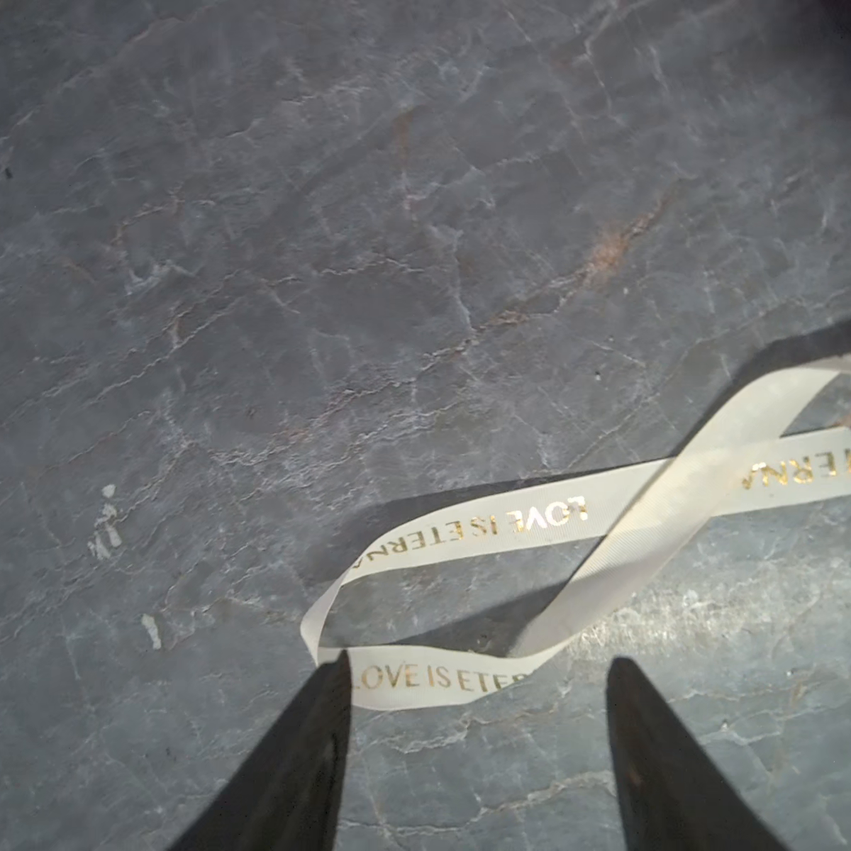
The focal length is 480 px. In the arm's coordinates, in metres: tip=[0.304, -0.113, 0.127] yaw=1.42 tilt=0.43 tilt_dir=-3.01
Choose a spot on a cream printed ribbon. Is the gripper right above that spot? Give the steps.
Cream printed ribbon: pixel (743, 468)
Going straight down, the gripper lands at: (494, 527)
Error right in the picture ≈ 0.101 m
Error up in the picture ≈ 0.026 m
Picture right, in the arm's axes = (cos(yaw), sin(yaw)) = (cos(1.42), sin(1.42)) = (0.150, 0.989)
Picture up, in the arm's axes = (-sin(yaw), cos(yaw)) = (-0.989, 0.150)
Move = error right × picture right + error up × picture up = 0.101 × (0.150, 0.989) + 0.026 × (-0.989, 0.150) = (-0.011, 0.104) m
Target = tip + move = (0.304, -0.113) + (-0.011, 0.104) = (0.293, -0.009) m
Distance to move = √((-0.011)² + 0.104²) = 0.105 m
Lined up (within 0.02 m)? 0.105 ≥ 0.02, so no
